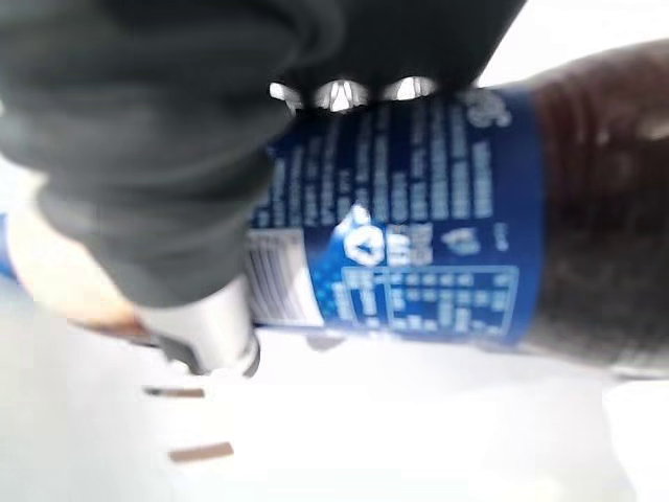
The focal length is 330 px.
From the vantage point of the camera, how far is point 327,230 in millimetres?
73

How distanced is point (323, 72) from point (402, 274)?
0.151 feet

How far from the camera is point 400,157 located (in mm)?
70

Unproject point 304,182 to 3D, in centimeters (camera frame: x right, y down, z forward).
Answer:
(-0.3, -1.9, 7.5)

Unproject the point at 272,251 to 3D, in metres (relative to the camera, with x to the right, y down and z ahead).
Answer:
(-0.011, -0.004, 0.079)

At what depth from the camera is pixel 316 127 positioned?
79 millimetres

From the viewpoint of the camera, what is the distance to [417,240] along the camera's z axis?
2.66 inches

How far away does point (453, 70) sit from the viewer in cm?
6.9

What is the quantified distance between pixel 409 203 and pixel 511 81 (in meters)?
0.035

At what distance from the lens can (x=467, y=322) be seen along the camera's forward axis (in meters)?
0.075

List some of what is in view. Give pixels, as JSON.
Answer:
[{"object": "bottle", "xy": [439, 246]}]

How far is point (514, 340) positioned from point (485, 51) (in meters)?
0.060

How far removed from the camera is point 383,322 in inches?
3.23

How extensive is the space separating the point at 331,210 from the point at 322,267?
1.3 cm

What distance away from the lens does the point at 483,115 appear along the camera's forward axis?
0.220ft
